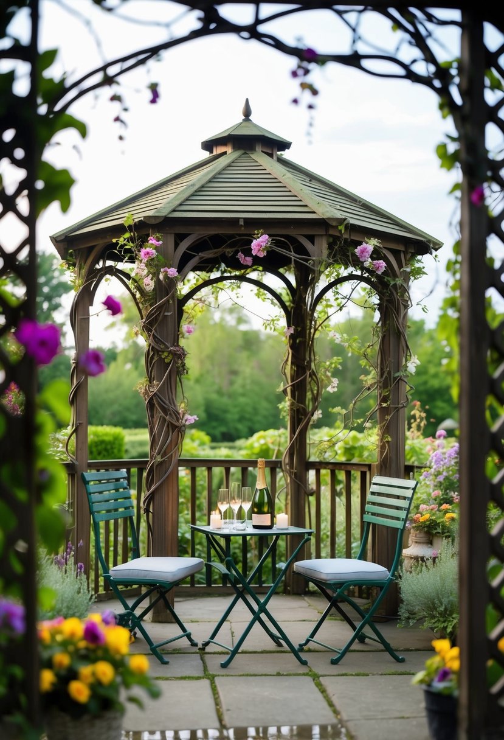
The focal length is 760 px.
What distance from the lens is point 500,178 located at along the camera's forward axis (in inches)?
112

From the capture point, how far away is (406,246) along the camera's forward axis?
5797 mm

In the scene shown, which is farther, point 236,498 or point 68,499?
point 68,499

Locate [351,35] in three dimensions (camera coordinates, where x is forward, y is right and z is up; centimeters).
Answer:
(293, 38, 129)

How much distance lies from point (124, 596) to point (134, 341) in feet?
54.1

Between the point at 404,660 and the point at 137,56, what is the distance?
140 inches

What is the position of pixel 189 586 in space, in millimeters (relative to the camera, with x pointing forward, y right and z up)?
(6266, -512, -1790)

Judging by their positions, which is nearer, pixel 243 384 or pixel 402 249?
pixel 402 249

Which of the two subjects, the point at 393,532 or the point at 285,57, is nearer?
the point at 285,57

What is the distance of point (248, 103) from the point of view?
21.0 feet

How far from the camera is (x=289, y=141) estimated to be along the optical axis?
6422mm

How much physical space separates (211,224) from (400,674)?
3.12m

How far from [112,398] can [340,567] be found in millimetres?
16649

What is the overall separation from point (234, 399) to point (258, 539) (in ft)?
49.5

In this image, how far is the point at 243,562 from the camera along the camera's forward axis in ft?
20.3

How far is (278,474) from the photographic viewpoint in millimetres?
10312

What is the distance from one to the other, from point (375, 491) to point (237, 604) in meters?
1.56

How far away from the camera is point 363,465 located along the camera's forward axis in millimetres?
6012

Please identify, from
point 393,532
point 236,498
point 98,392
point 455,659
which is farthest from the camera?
point 98,392

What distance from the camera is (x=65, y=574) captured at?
4.48 meters

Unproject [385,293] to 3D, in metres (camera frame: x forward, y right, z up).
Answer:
(5.73, 1.01, 0.58)

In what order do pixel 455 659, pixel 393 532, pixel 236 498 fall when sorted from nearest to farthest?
1. pixel 455 659
2. pixel 236 498
3. pixel 393 532

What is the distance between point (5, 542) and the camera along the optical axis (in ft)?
7.87
